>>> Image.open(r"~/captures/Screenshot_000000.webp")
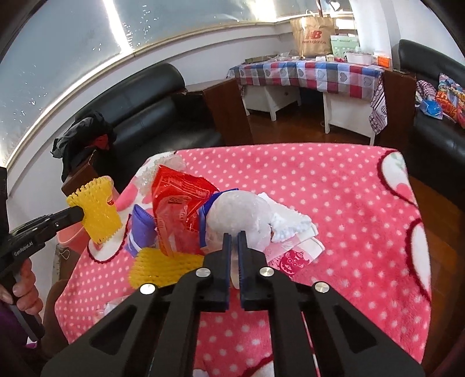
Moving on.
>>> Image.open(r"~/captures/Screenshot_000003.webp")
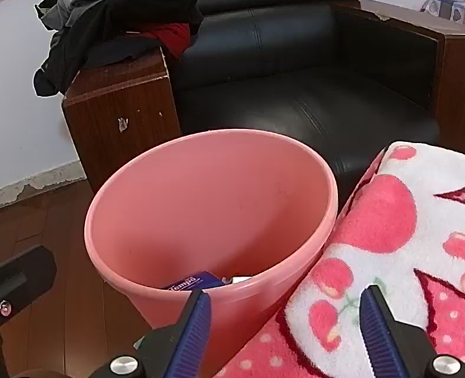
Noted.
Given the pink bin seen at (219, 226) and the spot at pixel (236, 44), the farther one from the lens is the spot at pixel (236, 44).
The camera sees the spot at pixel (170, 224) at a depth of 420mm.
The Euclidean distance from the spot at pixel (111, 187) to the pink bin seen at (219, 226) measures 155mm.
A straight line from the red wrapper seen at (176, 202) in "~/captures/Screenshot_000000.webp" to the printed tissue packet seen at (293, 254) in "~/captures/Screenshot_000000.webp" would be 120mm long.
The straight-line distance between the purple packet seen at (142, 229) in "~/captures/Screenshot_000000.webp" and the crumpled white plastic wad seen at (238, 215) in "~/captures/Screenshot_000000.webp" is 106mm.
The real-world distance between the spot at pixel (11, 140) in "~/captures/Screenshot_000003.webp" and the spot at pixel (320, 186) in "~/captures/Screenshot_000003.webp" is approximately 1360mm.
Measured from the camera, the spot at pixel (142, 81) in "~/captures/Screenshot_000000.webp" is 920mm away.
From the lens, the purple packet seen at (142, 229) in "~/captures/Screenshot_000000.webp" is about 166mm away.
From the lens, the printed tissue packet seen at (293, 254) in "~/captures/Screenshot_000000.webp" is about 152mm away.
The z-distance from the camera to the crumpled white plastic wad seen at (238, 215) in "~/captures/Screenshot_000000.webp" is 131mm.
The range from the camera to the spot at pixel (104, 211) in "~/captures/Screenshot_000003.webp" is 336mm.
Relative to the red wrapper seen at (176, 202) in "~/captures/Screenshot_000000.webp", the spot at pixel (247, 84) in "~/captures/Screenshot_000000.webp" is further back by 1195mm.
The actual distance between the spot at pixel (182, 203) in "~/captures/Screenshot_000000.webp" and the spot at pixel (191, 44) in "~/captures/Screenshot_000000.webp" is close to 1531mm.
